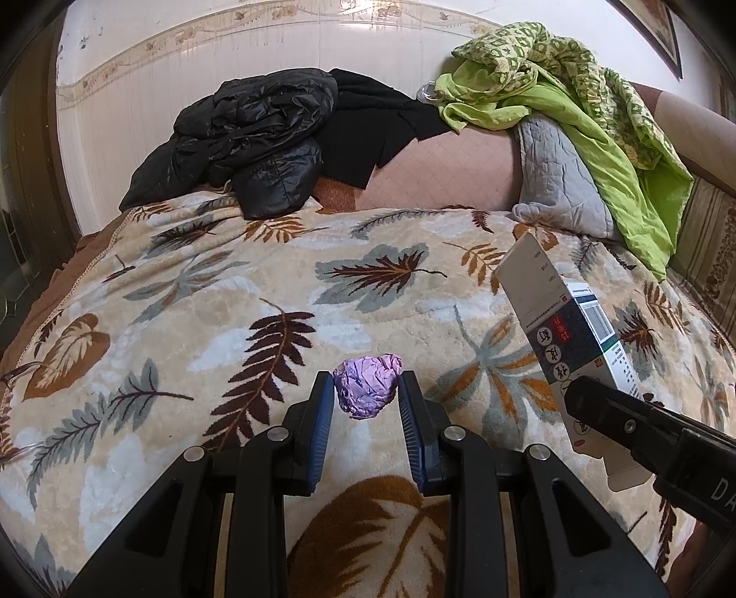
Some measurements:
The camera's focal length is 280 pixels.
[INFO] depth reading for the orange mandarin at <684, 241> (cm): Not in view.
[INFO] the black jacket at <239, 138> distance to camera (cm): 41.0
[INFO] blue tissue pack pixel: No blue tissue pack in this image.
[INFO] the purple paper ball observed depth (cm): 11.1
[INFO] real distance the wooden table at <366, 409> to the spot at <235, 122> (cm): Not visible.
